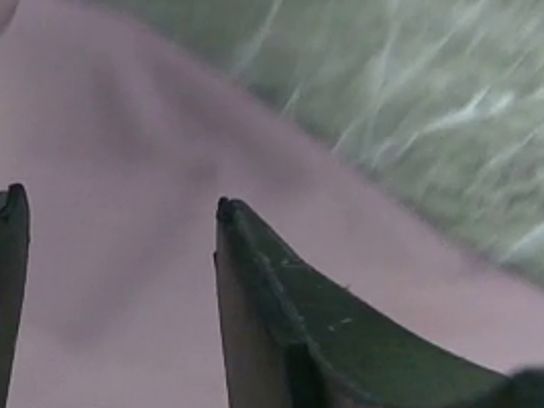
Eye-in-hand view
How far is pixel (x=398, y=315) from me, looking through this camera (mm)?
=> 262 mm
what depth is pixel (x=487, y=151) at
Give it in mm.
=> 243 mm
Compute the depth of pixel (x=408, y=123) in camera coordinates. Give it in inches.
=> 9.0 in
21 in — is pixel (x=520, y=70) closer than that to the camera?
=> Yep
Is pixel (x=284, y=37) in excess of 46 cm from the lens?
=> Nope
